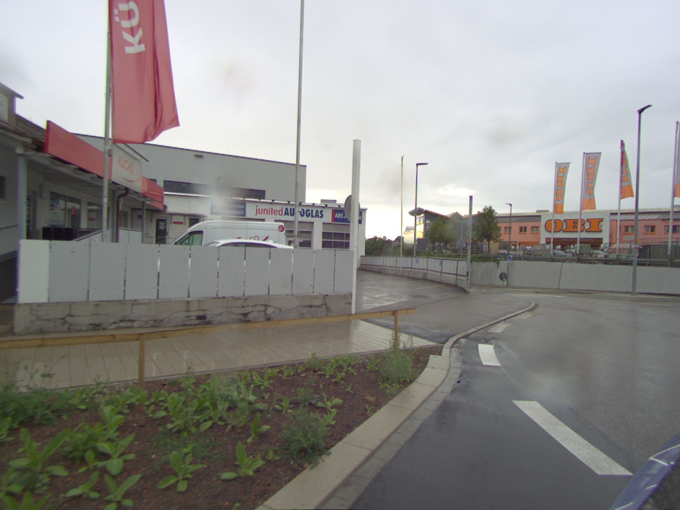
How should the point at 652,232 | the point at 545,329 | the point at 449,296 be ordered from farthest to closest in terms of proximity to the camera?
the point at 652,232 > the point at 449,296 > the point at 545,329

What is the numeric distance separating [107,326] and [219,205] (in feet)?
77.8

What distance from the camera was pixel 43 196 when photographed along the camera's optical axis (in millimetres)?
15817

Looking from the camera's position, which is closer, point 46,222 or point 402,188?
point 46,222

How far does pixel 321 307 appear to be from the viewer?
29.3ft

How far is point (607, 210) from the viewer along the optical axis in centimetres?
6725

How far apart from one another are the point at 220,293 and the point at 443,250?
6546cm

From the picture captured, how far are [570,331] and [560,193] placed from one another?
108 feet

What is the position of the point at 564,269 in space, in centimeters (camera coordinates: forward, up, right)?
(3580, -113, 1863)

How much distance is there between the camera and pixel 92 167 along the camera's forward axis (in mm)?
10009

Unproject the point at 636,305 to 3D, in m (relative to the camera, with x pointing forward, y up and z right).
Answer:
(15.10, -1.68, 10.29)

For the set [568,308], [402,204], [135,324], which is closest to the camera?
[135,324]

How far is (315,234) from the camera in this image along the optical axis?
107 feet

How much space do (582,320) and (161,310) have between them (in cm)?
988

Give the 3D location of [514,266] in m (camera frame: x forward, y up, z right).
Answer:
(43.02, -1.08, 17.42)

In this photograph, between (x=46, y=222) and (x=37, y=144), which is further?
(x=46, y=222)

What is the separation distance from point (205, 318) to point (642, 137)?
20.7 metres

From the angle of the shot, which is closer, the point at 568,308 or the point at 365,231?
the point at 568,308

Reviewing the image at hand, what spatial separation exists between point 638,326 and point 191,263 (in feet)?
33.0

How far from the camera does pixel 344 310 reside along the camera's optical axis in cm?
927

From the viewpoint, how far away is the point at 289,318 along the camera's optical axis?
844cm

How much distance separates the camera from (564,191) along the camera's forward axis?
37.4 m

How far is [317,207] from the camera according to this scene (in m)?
32.5
